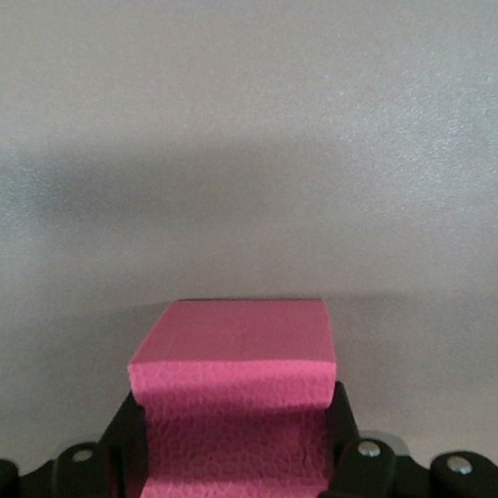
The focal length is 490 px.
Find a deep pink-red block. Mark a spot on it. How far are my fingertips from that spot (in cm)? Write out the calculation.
Where the fingertips would meet: pixel (238, 403), depth: about 16.4 cm
Deep pink-red block: pixel (233, 378), depth: about 14.0 cm
Forward = object depth - fingertip depth = 14.0 - 16.4 = -2.4 cm
Right of the fingertips: about 0.0 cm
Down from the fingertips: about -1.6 cm
Straight-line distance = sqrt(forward^2 + right^2 + down^2) = sqrt((-2.4)^2 + 0.0^2 + (-1.6)^2) = 2.9 cm
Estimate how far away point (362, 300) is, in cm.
19.3
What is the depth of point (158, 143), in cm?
18.8
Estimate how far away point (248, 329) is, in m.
0.16
